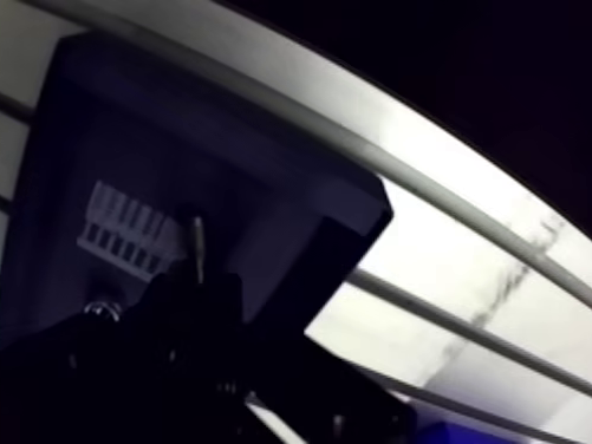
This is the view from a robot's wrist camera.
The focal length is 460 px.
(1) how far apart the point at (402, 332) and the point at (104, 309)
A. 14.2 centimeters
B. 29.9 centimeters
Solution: A
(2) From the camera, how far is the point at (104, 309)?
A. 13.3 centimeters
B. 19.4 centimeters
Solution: B
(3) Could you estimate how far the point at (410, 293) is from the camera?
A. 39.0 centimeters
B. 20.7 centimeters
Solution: B
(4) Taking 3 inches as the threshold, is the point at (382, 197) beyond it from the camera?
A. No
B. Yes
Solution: B
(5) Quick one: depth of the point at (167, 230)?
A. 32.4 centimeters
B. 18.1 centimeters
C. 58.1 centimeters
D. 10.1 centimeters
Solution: B
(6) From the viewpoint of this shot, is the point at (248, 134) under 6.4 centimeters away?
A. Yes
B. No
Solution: B
